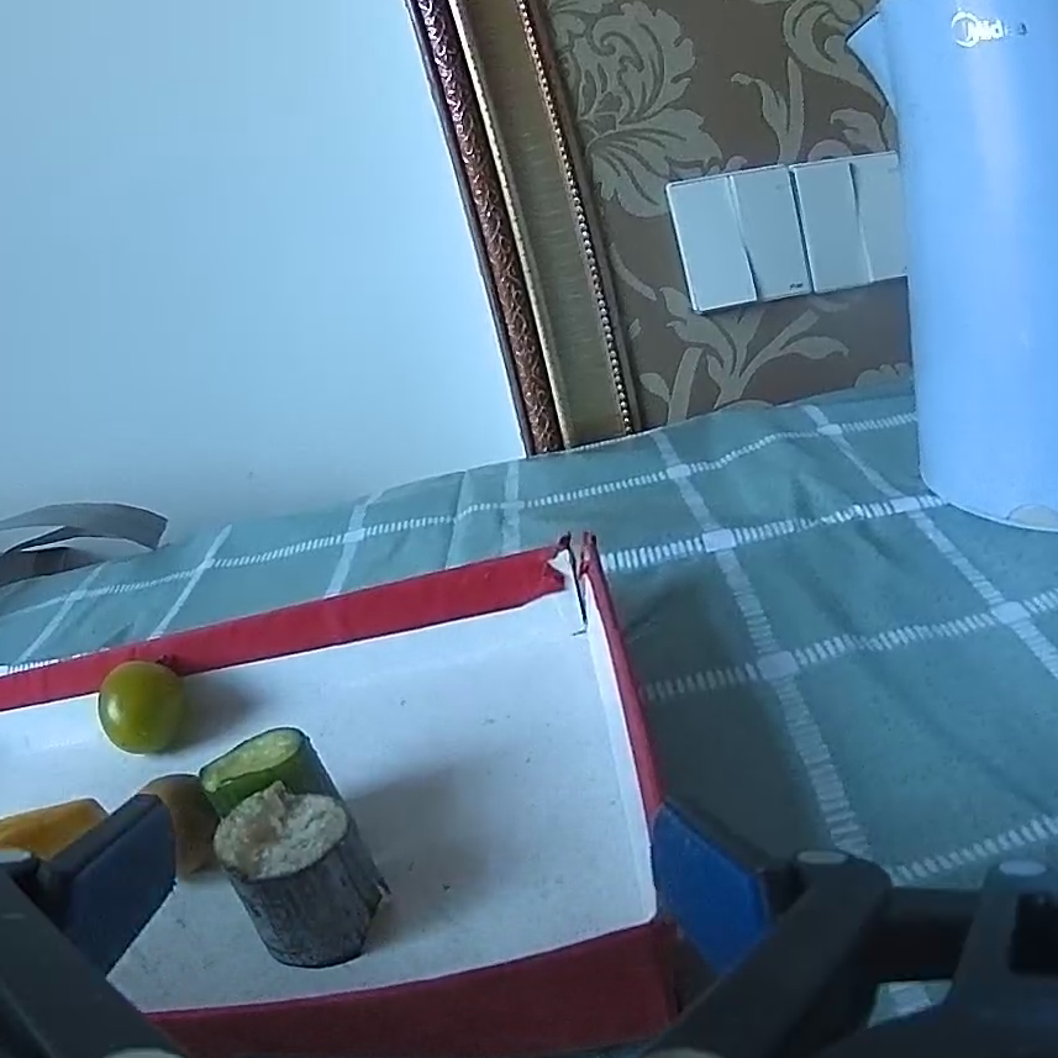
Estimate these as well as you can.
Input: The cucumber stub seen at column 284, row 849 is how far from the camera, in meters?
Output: 0.215 m
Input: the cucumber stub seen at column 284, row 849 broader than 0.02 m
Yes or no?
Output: yes
